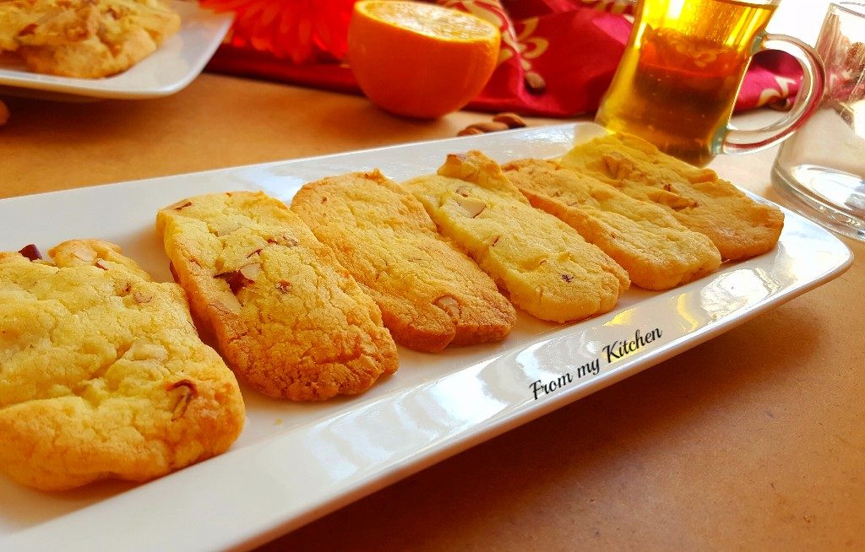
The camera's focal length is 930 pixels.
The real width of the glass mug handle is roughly 36 mm.
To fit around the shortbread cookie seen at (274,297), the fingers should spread 41 mm.
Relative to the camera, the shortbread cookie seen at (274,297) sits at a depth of 253 mm.
